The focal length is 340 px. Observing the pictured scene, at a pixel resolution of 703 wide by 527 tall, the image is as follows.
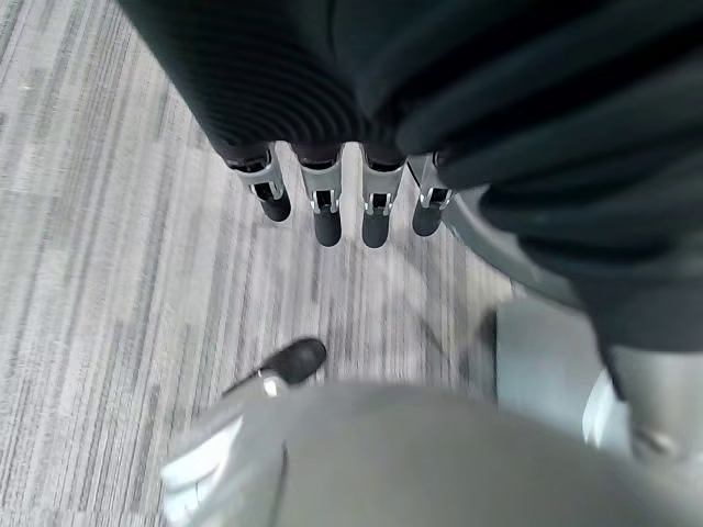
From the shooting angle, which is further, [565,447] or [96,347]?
[96,347]

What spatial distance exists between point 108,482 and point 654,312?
0.633 metres

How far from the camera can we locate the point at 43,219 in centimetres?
51.4

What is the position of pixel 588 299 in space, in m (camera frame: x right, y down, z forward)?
(0.066, 0.005, 0.099)

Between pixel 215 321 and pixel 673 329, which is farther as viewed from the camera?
pixel 215 321

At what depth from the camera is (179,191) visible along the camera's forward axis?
1.842ft

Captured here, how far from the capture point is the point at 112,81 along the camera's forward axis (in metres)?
0.571

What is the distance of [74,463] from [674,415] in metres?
0.647

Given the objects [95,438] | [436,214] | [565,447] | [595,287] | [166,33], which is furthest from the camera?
[95,438]

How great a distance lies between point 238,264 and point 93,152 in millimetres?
286

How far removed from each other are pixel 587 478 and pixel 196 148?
2.140ft

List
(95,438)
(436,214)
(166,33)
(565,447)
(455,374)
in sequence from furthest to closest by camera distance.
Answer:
(455,374)
(95,438)
(436,214)
(565,447)
(166,33)

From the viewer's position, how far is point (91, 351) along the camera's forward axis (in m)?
0.498

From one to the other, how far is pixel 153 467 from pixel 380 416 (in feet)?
1.541

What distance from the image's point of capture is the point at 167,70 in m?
0.071

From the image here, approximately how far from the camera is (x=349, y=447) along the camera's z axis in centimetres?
17.2

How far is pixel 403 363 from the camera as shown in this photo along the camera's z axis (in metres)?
0.586

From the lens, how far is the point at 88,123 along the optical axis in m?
0.552

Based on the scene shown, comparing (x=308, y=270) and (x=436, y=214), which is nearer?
(x=436, y=214)

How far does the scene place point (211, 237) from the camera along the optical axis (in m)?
0.558

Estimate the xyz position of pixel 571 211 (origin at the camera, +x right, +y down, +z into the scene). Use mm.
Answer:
(39, -13, 62)

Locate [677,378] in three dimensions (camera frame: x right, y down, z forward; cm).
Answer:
(10.7, 3.2, 11.5)

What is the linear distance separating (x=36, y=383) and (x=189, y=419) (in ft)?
0.692
